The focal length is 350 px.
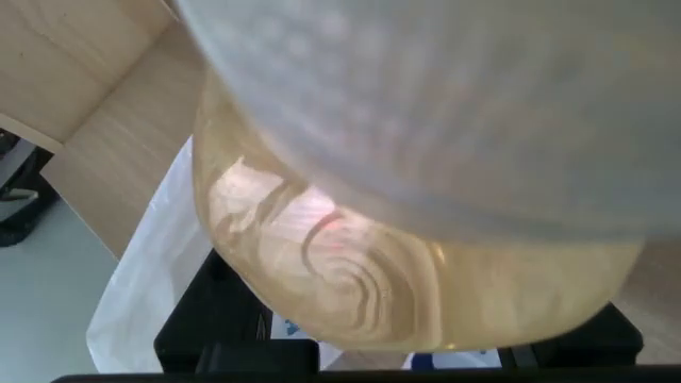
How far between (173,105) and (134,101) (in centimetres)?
8.3

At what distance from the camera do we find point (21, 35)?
465mm

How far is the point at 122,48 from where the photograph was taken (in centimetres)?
55.3

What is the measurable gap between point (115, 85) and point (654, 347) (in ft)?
2.45

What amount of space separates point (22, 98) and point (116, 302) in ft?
1.35

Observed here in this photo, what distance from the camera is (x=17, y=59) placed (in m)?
0.47

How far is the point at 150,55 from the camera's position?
1.921 feet

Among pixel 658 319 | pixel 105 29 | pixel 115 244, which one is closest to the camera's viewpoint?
pixel 658 319

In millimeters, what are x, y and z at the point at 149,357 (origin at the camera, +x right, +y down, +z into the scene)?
(-169, 148, 305)

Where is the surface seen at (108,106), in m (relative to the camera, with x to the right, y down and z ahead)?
(-0.375, -0.135, 0.559)

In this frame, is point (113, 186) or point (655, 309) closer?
point (655, 309)

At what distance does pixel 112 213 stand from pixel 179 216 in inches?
7.30

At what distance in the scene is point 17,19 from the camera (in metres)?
0.46

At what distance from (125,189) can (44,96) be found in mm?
214

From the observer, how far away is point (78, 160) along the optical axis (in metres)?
0.52

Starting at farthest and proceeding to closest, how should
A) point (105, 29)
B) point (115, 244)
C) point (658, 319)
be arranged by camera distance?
point (105, 29) > point (115, 244) > point (658, 319)

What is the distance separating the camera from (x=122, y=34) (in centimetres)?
54.4

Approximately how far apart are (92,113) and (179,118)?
19.3 cm

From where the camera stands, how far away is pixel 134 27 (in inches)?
21.61

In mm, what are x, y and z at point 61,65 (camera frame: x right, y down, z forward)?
(-413, -185, 510)

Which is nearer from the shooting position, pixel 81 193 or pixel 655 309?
pixel 655 309

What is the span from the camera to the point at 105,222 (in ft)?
1.46
